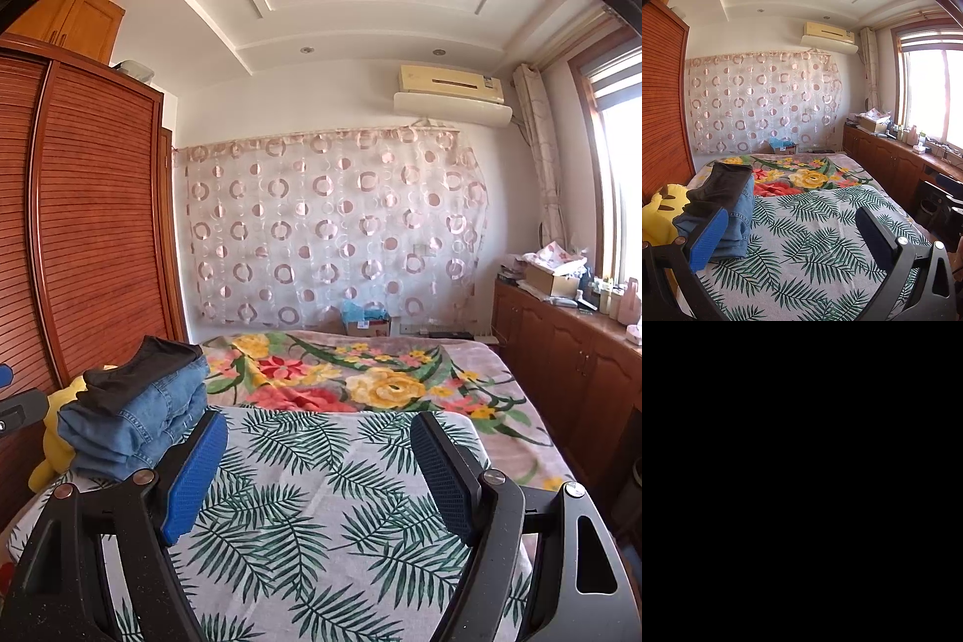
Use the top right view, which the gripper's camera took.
- the bed at pixel [819, 247] camera distance: 31.9 centimeters
- the spot at pixel [719, 262] depth: 24.4 centimeters
- depth to the spot at pixel [675, 180]: 77.3 centimeters
- the spot at pixel [894, 221] or the spot at pixel [862, 67] in front: the spot at pixel [894, 221]
- estimated depth of the spot at pixel [850, 239]: 33.9 centimeters
